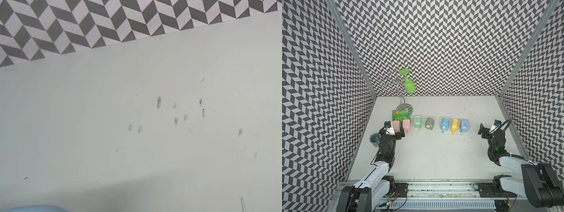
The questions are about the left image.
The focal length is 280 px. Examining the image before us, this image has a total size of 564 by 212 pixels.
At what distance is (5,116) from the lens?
415 mm

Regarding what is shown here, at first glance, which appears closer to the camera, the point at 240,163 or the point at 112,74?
the point at 240,163

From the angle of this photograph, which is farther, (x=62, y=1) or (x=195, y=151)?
(x=62, y=1)

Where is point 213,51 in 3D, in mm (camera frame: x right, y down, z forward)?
(100, -70, 383)

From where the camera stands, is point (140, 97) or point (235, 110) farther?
point (140, 97)

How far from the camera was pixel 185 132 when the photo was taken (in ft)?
0.974

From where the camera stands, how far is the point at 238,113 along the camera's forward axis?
290mm

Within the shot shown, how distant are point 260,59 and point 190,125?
0.427 ft

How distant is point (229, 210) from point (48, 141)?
213 mm

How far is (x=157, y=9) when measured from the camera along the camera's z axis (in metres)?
0.480

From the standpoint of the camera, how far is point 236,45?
0.378 metres

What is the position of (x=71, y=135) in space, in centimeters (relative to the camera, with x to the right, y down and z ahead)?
(-6.6, 2.9, 35.1)

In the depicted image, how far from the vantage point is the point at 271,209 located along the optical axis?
20.8cm

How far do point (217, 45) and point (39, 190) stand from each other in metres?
0.256

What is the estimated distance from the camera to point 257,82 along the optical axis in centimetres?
31.1

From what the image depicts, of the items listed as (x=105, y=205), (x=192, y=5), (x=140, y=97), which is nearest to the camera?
(x=105, y=205)

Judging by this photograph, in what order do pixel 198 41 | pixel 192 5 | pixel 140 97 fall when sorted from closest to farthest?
1. pixel 140 97
2. pixel 198 41
3. pixel 192 5

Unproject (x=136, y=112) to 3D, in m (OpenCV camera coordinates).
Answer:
(-0.001, 0.007, 0.344)

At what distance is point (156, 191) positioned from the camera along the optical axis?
260 mm

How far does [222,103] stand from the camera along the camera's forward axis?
309 millimetres

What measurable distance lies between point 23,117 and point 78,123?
0.246 feet

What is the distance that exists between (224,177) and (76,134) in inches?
6.84

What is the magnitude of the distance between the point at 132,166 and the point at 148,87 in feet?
0.369
